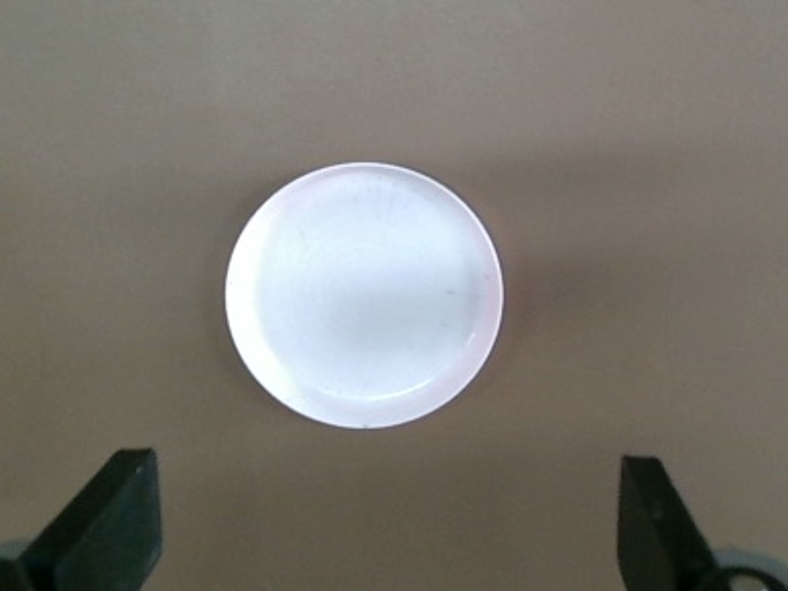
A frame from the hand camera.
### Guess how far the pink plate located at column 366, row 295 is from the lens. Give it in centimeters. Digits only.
54.4

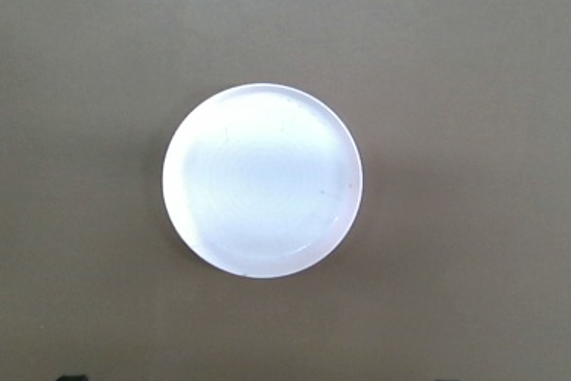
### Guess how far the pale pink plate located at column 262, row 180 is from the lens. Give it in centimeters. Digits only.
56.0

